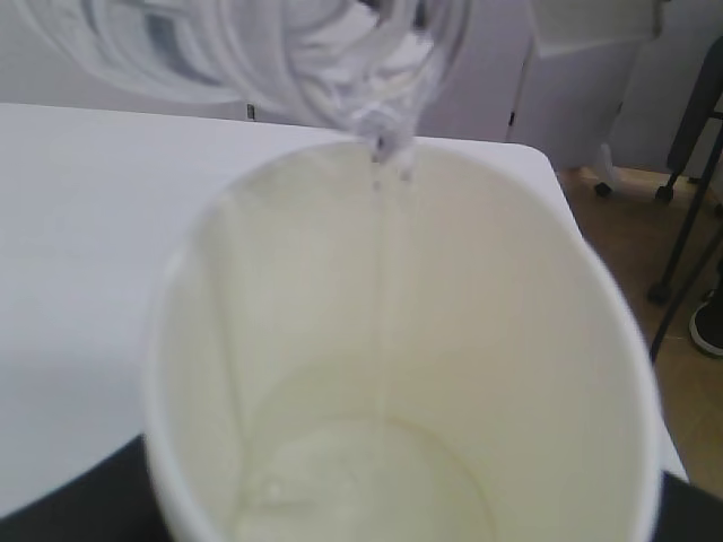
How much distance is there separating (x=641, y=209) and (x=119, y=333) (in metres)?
1.86

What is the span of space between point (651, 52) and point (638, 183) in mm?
499

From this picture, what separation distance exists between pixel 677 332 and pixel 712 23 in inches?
35.46

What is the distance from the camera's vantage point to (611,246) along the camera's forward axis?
65.77 inches

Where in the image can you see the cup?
[507, 339]

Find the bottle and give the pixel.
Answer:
[328, 55]

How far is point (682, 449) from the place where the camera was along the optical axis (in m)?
1.16

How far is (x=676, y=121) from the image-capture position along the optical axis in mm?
1812

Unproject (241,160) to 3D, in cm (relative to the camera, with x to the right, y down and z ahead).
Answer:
(-11.0, -8.4, 50.7)

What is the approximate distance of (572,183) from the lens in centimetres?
194.7

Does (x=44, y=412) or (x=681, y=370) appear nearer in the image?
(x=44, y=412)

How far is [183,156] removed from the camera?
1.666 ft

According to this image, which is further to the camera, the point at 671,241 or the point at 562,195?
the point at 671,241

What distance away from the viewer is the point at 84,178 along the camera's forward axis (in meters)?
0.47

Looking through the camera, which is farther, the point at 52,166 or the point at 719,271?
the point at 719,271

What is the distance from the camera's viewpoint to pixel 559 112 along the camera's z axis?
1.72 m

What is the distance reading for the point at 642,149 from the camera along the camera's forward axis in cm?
187.4

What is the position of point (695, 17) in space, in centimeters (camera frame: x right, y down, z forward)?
(94.6, -66.7, 158.7)

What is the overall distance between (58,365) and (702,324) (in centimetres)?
150.9
